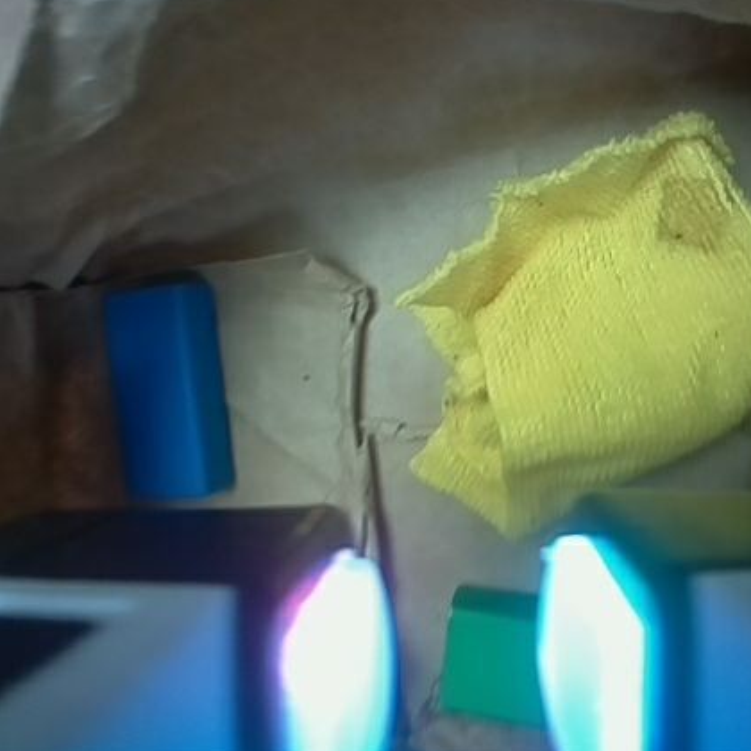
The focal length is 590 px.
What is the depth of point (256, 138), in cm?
15.5
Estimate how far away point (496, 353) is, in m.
0.13
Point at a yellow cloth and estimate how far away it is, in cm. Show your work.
Position in the image: (610, 322)
Edge pixels: (514, 181), (656, 464)
Apparent size = √((656 - 514)² + (464 - 181)²) = 317 px
True size ≈ 7.0 cm
Distance = focal length × true size / apparent size = 590 × 7.0 / 317 = 13.0 cm
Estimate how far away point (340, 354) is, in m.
0.17
